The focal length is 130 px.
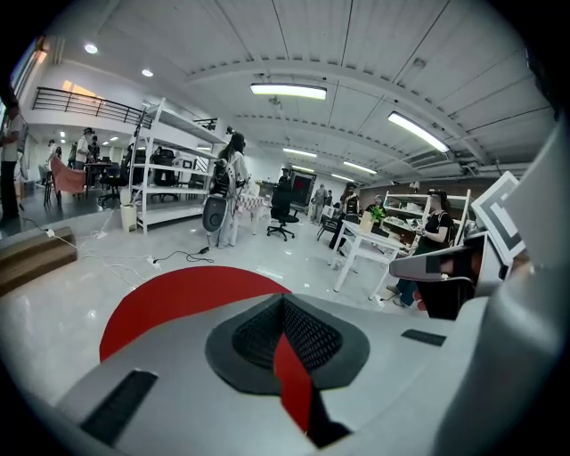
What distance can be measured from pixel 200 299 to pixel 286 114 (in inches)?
145.23

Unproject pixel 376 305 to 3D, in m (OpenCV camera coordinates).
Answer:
(1.133, 0.881, 1.261)

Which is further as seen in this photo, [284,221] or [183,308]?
[284,221]

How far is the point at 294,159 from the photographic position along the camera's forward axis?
194.56 inches

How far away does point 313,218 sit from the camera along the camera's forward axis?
5082 mm

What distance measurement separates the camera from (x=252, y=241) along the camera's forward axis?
89.15 inches

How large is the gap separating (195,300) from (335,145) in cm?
469.2

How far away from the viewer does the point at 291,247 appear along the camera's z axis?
243.0 centimetres

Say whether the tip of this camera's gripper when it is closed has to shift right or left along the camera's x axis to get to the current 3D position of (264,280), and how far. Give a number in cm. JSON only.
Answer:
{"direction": "left", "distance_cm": 6.1}

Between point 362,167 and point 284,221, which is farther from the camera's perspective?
point 362,167

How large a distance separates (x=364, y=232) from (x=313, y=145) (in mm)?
3970

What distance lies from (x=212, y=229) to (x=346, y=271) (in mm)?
1608

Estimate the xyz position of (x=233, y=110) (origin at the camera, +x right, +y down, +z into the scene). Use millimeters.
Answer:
(-1184, -3098, 2661)

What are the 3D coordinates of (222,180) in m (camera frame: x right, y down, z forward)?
(-0.651, -0.576, 1.394)

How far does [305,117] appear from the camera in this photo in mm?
2478

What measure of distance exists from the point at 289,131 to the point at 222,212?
3.395 meters

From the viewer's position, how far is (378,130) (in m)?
2.036

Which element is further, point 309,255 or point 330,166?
point 330,166

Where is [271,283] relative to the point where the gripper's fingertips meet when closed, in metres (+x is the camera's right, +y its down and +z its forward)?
(-0.037, 0.121, 0.317)

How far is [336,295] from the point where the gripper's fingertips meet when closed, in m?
1.575

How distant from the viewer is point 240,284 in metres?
0.390

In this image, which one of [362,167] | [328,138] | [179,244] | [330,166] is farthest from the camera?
[330,166]

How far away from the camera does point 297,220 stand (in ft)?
8.952

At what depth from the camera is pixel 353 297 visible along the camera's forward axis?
139.0 centimetres

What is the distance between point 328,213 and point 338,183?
8.921ft

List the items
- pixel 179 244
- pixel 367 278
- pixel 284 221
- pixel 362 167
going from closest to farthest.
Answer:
1. pixel 179 244
2. pixel 367 278
3. pixel 284 221
4. pixel 362 167

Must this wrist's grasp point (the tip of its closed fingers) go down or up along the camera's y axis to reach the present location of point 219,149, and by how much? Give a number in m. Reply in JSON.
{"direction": "up", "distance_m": 2.089}
